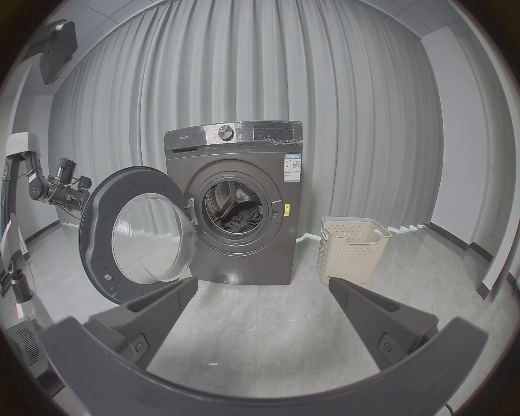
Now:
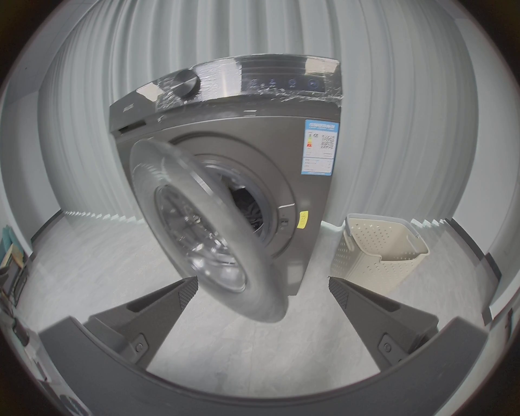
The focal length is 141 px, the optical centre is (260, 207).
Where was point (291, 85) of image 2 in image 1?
[277, 137]
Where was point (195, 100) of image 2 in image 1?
[230, 142]
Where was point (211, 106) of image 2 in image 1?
[238, 145]
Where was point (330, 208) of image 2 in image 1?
[314, 221]
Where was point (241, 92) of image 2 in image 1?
[254, 140]
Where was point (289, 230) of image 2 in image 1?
[279, 218]
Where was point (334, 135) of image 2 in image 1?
[299, 160]
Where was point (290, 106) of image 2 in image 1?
[276, 147]
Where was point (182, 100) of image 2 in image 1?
[223, 140]
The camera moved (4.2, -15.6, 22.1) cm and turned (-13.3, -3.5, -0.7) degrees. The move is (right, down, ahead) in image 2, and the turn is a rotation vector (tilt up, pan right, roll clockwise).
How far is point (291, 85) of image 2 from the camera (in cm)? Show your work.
Match in image 1: (277, 137)
Lens distortion: too large to triangulate
Estimated depth ≈ 19.4 cm
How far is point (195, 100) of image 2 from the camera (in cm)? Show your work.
Match in image 1: (230, 142)
Lens distortion: too large to triangulate
Estimated depth ≈ 21.6 cm
